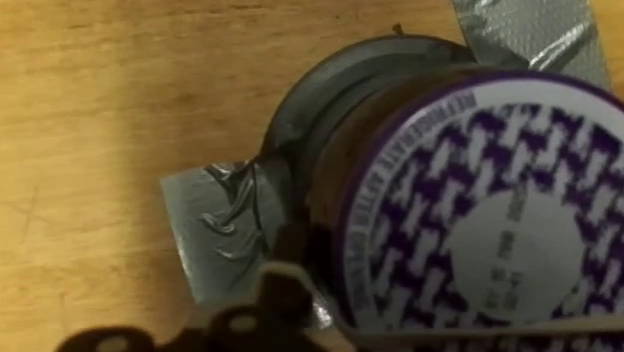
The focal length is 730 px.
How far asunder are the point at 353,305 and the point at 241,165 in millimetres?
140

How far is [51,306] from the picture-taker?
0.850 ft

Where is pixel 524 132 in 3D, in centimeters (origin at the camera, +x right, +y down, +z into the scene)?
(3.6, -0.7, 12.0)

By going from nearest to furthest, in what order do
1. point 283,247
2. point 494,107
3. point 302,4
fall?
point 494,107
point 283,247
point 302,4

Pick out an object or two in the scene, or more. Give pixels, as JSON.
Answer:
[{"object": "rubber band", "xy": [529, 330]}]

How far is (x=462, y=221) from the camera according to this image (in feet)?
0.40

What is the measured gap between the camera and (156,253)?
0.848 ft

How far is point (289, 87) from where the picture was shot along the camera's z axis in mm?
255

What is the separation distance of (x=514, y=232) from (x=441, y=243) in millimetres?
13

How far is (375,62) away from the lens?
0.25 meters

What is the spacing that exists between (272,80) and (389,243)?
0.14 meters

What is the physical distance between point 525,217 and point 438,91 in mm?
26

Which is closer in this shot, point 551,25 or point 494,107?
point 494,107

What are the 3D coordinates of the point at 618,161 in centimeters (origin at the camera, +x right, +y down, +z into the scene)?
(5.3, -0.2, 12.2)

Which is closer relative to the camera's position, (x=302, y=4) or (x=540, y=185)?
(x=540, y=185)

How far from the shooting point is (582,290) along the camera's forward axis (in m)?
0.12

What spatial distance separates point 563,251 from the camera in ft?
0.40

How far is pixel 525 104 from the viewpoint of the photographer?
0.391ft
